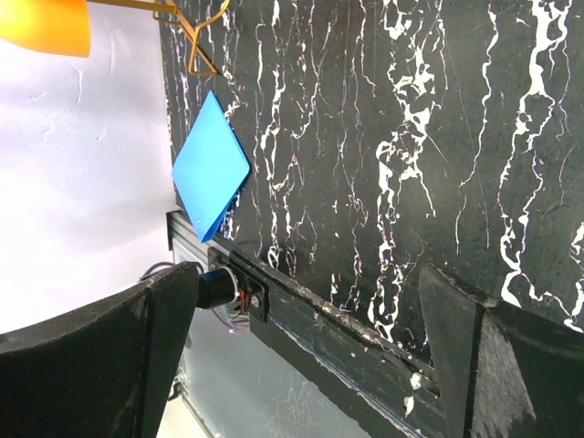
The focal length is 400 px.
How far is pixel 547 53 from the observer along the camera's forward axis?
0.834 feet

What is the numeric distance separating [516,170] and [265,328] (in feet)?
1.574

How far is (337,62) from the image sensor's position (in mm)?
414

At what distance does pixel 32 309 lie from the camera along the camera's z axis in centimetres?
81.3

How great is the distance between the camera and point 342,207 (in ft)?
1.481

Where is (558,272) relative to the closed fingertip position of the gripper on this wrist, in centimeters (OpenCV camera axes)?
(19.1, 2.0, 12.4)

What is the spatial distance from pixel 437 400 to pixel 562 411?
386mm

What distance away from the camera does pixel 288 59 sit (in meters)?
0.478

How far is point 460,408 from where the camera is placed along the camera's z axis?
10.1cm

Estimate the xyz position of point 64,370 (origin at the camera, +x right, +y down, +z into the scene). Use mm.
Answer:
(-42, 28, 76)

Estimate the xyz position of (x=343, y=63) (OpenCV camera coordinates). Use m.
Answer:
(0.054, -0.161, 0.408)

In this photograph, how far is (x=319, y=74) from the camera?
17.32 inches

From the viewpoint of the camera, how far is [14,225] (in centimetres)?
75.6

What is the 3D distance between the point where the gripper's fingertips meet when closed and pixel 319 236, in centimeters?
34.8

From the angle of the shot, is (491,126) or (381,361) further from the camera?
(381,361)

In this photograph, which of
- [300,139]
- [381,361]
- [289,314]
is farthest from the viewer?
[289,314]

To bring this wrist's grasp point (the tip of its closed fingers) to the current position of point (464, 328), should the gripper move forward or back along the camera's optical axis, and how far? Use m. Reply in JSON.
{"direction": "back", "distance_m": 0.052}

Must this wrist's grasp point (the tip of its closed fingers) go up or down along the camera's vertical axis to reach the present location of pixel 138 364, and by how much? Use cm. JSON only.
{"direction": "down", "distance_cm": 1.8}

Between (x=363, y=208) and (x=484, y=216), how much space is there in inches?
5.47

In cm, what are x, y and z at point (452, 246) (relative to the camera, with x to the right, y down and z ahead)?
(14.4, 2.5, 34.3)

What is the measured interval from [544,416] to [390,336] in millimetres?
385

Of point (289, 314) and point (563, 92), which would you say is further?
point (289, 314)

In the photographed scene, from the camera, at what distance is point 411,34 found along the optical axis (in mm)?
337

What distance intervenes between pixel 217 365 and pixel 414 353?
0.580 meters

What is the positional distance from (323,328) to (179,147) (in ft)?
1.574

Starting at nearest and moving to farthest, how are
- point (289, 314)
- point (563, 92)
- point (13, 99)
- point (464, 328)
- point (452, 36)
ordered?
point (464, 328)
point (563, 92)
point (452, 36)
point (289, 314)
point (13, 99)

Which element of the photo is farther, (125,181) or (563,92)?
(125,181)
